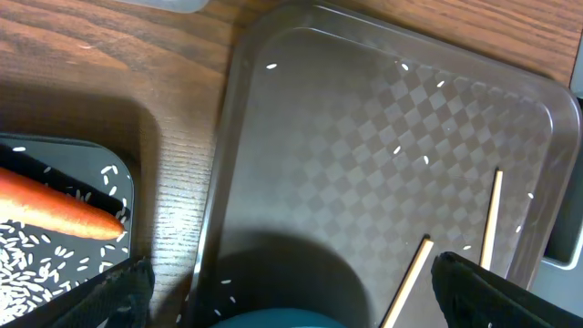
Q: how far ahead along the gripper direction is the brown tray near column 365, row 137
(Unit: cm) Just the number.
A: 14.1
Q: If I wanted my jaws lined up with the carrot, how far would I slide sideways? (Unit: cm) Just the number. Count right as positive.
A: -13.9
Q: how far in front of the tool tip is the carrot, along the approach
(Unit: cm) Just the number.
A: 7.2
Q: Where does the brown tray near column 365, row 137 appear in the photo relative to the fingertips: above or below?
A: above
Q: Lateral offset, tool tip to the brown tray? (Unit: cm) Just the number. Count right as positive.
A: 5.5
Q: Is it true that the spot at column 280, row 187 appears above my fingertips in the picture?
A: yes
